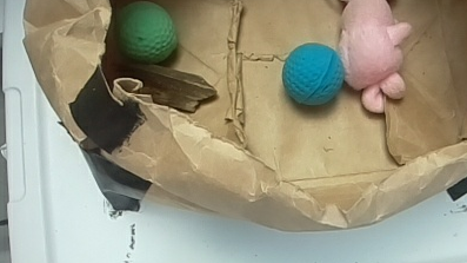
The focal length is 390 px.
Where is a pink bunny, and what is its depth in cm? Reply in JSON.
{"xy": [372, 35], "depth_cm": 24.4}
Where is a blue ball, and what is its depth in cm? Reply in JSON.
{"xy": [312, 71], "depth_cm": 24.3}
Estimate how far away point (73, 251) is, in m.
0.262
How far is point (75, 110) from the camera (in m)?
0.156
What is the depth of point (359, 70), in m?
0.252
